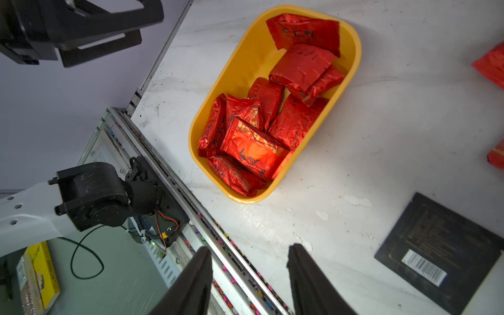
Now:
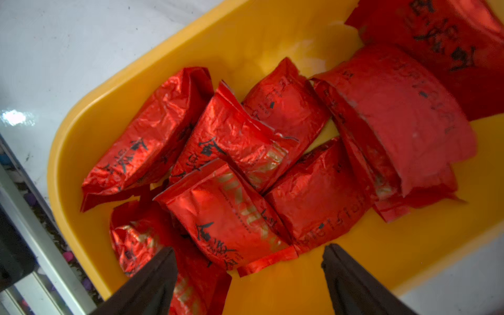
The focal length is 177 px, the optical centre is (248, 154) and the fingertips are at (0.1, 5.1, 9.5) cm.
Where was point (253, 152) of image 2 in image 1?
[248, 112]
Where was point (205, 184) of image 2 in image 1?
[234, 132]
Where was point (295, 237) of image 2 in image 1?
[288, 145]
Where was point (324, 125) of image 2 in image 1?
[283, 91]
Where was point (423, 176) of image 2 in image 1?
[312, 81]
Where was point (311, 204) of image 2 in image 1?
[287, 125]
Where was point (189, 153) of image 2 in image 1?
[227, 126]
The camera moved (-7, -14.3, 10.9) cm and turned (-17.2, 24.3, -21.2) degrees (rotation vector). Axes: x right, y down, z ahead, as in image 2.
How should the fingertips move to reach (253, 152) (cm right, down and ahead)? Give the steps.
Same point in image 1: (248, 112)
Lens distortion: small
Without the rotation = (248, 112) rotated by (17.2, -24.3, 21.2) degrees = (195, 32)
Shift in y = 32 - 152 = -120 px
Pixels from centre = 32 - 154 = -122 px
Depth = (focal length * move down - pixels from centre * move ahead) / shift = (177 * (-14.3) - (-122) * 10.9) / (-120) = (-2531.1 - (-1329.8)) / (-120) = -1201.3 / (-120) = 10.0 cm
Right of the camera = (x - centre x) * depth / focal length = (253 - 248) * 10.0 / 177 = 0.3 cm
Down from the camera = (y - centre y) * depth / focal length = (152 - 154) * 10.0 / 177 = -0.1 cm
Offset = (right, down, depth) - fingertips = (0.3, -0.1, 10.0) - (0.1, 5.1, 9.5) = (0.2, -5.2, 0.5) cm
Is that point where the fingertips would close? no
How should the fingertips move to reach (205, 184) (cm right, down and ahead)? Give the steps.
Same point in image 1: (234, 132)
Lens distortion: small
Without the rotation = (234, 132) rotated by (17.2, -24.3, 21.2) degrees = (169, 47)
Shift in y = 47 - 184 = -137 px
Pixels from centre = 47 - 154 = -107 px
Depth = (focal length * move down - pixels from centre * move ahead) / shift = (177 * (-14.3) - (-107) * 10.9) / (-137) = (-2531.1 - (-1166.3)) / (-137) = -1364.8 / (-137) = 10.0 cm
Right of the camera = (x - centre x) * depth / focal length = (205 - 248) * 10.0 / 177 = -2.4 cm
Down from the camera = (y - centre y) * depth / focal length = (184 - 154) * 10.0 / 177 = 1.7 cm
Offset = (right, down, depth) - fingertips = (-2.4, 1.7, 10.0) - (0.1, 5.1, 9.5) = (-2.5, -3.4, 0.5) cm
Is that point where the fingertips would close? no
